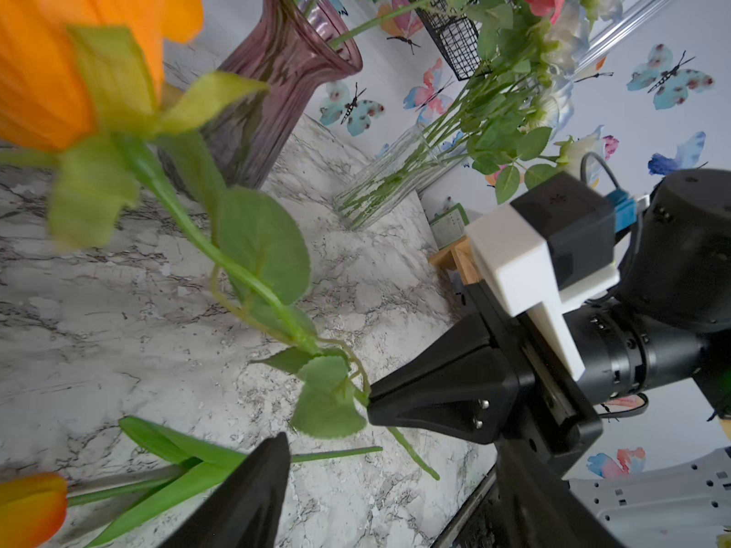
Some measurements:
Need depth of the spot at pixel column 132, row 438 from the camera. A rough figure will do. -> 23 cm.
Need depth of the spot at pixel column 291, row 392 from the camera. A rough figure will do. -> 33 cm.
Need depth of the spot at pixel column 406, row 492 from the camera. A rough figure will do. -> 39 cm.
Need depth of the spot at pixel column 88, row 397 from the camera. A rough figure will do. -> 22 cm.
